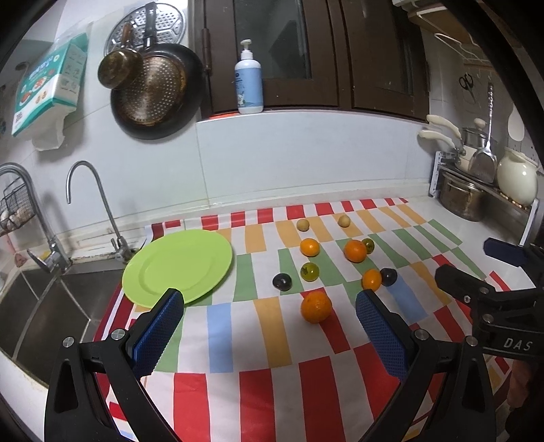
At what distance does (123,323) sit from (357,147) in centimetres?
62.8

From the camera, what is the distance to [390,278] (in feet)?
0.900

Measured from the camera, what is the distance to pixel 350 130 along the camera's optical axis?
452mm

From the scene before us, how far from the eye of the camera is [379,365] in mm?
178

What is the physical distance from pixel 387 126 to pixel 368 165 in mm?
130

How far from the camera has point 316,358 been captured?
203 millimetres

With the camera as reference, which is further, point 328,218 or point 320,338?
point 328,218

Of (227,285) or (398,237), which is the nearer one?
(227,285)

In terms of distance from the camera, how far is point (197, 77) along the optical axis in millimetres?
317

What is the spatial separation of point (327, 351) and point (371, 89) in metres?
0.648

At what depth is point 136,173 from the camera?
416 millimetres

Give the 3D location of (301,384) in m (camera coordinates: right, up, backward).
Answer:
(0.034, -0.164, -0.177)

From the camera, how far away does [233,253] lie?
0.394 meters

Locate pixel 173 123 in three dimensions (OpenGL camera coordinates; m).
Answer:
(-0.200, 0.222, -0.360)

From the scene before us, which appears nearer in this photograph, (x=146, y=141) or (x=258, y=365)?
(x=258, y=365)

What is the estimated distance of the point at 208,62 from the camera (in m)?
0.363

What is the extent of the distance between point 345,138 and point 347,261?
1.028ft

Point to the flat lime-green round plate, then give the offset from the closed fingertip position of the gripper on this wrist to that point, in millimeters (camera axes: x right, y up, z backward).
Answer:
(177, 265), offset (-174, -31, -232)
